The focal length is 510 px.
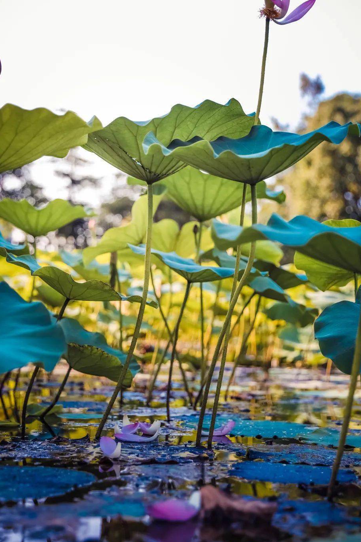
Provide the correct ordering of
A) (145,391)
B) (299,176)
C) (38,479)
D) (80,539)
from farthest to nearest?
(299,176), (145,391), (38,479), (80,539)

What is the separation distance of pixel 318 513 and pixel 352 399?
0.17m

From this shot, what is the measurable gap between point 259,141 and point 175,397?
169 centimetres

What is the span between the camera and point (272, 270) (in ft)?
7.16

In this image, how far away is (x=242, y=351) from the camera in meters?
2.38

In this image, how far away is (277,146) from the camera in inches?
37.9

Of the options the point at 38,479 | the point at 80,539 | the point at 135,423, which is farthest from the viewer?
the point at 135,423

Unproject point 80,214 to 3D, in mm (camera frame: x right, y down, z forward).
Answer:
(-403, -226, 2022)

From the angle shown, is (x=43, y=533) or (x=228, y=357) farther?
(x=228, y=357)

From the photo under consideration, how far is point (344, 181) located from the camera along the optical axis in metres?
14.7

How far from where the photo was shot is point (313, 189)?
15.1 m

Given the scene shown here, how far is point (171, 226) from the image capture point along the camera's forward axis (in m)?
2.44

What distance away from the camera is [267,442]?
1.36m

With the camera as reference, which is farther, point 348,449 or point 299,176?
point 299,176

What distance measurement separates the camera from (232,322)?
558 cm

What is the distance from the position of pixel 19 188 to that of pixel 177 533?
77.3ft

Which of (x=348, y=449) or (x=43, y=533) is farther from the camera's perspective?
(x=348, y=449)

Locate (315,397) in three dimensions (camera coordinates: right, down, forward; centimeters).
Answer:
(70, 65, 264)

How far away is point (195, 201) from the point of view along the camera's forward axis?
5.81 feet

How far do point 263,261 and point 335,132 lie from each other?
110 centimetres

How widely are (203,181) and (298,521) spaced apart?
117 cm

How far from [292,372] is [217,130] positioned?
11.8 feet

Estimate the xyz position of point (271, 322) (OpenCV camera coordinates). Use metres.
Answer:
(0.88, 0.50, 4.98)
